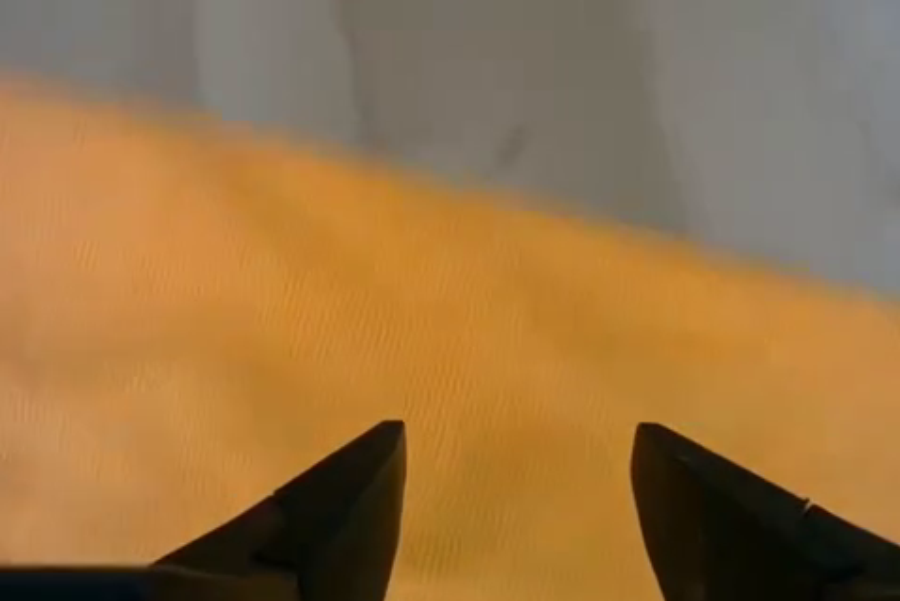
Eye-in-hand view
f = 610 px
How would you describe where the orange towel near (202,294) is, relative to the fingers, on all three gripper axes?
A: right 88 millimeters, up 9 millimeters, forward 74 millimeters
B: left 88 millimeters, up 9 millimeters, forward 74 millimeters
B
